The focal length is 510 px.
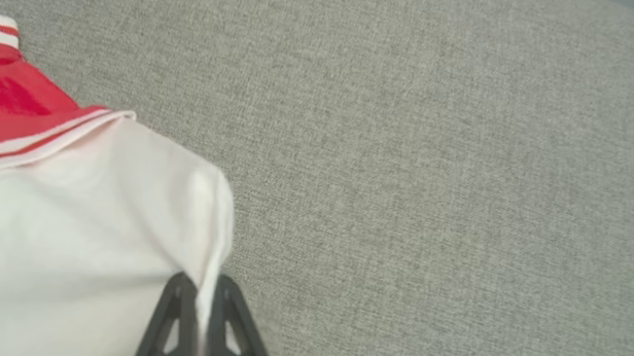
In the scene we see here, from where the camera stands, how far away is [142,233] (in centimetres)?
11.2

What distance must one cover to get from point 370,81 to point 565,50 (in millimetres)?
110

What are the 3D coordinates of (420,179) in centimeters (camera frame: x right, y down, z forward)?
(4.0, 0.1, 22.4)

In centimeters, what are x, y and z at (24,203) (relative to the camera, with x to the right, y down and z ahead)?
(-7.4, 0.5, 11.6)

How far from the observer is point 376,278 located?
7.83 inches

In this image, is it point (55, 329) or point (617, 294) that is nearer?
point (55, 329)

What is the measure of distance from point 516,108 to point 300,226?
0.121 meters

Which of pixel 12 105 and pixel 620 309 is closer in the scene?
pixel 12 105

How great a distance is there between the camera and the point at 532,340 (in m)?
0.211

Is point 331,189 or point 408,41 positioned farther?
point 408,41

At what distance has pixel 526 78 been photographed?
270 millimetres

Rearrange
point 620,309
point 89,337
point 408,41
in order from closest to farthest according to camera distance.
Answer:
point 89,337, point 620,309, point 408,41

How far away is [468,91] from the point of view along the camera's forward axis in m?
0.255

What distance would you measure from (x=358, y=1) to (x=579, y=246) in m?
0.144

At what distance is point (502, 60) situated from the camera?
0.271 m

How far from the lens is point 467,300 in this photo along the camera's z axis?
0.684 ft

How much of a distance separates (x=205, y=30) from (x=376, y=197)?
102 millimetres

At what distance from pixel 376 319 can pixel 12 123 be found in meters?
0.149

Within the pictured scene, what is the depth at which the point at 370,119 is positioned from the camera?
22.9cm

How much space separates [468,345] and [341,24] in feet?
0.485

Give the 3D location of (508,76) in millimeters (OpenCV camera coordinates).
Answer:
(85, -45, 267)

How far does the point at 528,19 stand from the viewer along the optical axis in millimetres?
293

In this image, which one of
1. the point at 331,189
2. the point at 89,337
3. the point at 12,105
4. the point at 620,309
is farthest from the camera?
the point at 620,309
